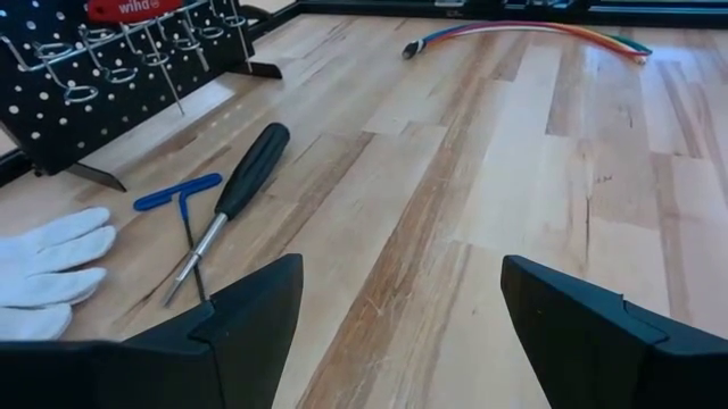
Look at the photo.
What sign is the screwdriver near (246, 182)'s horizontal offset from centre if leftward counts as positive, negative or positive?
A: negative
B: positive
B
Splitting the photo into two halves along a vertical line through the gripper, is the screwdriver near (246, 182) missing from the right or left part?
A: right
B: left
A
